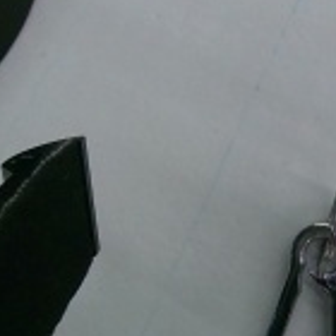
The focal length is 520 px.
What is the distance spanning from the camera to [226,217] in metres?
0.160

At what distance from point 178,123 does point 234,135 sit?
0.019 meters

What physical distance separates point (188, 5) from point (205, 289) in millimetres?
98

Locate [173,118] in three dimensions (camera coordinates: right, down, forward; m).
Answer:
(0.003, -0.016, 0.175)

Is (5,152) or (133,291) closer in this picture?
(133,291)

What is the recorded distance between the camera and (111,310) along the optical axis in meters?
0.162

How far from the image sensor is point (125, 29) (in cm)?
19.0

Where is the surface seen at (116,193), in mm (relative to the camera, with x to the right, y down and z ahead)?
(-15, 8, 172)

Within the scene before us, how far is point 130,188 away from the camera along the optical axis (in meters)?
0.171

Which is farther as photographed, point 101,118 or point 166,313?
point 101,118

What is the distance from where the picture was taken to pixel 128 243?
0.166 metres

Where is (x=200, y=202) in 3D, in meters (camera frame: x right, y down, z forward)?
(0.011, 0.011, 0.164)

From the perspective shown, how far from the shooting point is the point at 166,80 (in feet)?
0.589

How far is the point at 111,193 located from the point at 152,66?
0.046 meters

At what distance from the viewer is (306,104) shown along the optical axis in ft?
0.539

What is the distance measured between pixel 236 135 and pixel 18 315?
102mm

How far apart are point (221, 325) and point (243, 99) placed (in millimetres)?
71

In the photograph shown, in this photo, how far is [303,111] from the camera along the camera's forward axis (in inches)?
6.45

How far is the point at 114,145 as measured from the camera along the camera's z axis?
0.583ft

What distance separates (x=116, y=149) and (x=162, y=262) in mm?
40
